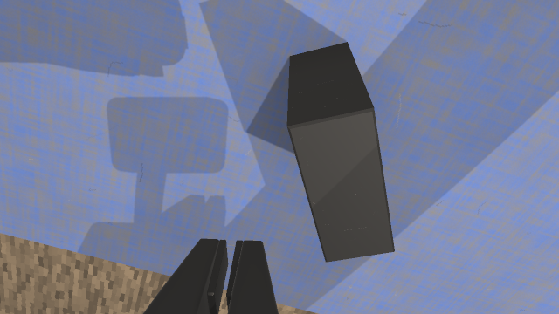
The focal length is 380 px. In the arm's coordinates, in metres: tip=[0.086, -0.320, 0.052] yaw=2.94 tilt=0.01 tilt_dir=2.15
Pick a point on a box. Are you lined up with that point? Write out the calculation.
Box: at (338, 153)
Spot straight below the gripper: (257, 118)
Gap right in the picture ≈ 0.035 m
Gap up in the picture ≈ 0.024 m, ignoring height (the point only appears below the landing spot because of the viewpoint)
Picture right, in the arm's axes = (cos(yaw), sin(yaw)) = (cos(2.94), sin(2.94)) = (-0.980, 0.200)
Picture up, in the arm's axes = (-sin(yaw), cos(yaw)) = (-0.200, -0.980)
Move = gap right · picture right + gap up · picture up = 0.035 · (-0.980, 0.200) + 0.024 · (-0.200, -0.980) = (-0.039, -0.017) m
New position = tip + move = (0.086, -0.320) + (-0.039, -0.017) = (0.047, -0.337) m
Length of the move = √((-0.039)² + (-0.017)²) = 0.043 m
Lined up (within 0.02 m)? 0.043 ≥ 0.02, so no
